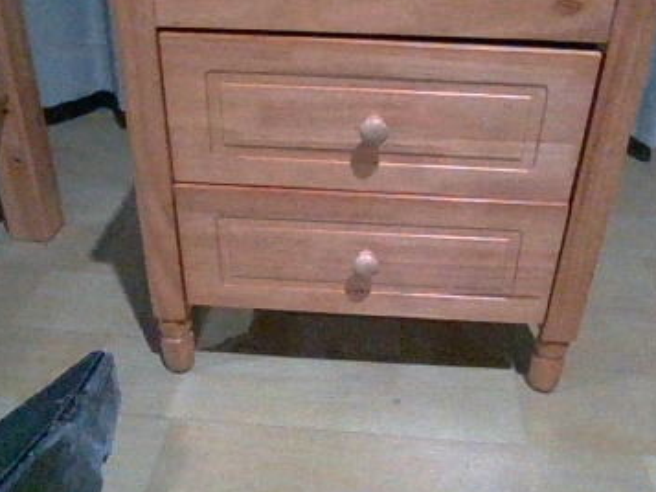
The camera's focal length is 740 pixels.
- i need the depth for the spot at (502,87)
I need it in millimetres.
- 600 mm, roughly.
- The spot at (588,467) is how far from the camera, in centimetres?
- About 70.4 cm from the camera.
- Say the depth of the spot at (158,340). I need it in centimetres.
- Depth: 85.3 cm.
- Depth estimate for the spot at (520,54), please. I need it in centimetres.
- Looks like 58.2 cm.
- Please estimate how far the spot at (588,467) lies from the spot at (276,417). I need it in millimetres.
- About 311 mm.
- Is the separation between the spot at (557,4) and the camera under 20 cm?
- no
